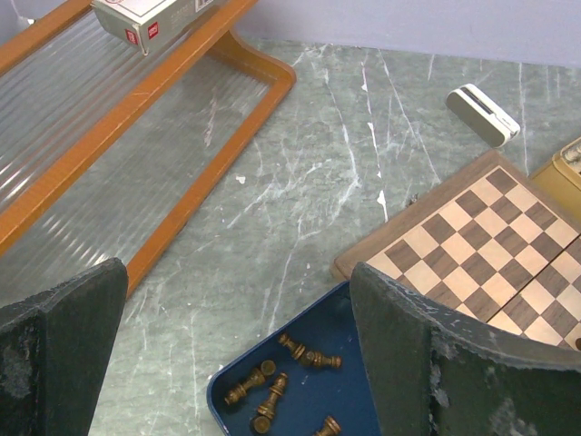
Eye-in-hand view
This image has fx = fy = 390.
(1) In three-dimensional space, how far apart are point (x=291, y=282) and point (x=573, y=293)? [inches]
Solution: 12.2 inches
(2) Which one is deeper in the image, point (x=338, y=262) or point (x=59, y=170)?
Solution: Point (x=338, y=262)
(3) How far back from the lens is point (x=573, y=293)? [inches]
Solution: 18.0 inches
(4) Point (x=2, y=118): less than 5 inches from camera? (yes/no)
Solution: No
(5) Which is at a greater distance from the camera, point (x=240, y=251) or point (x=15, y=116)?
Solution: Point (x=240, y=251)
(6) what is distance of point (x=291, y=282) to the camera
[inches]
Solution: 17.1 inches
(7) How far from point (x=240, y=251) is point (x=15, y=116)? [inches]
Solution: 9.9 inches
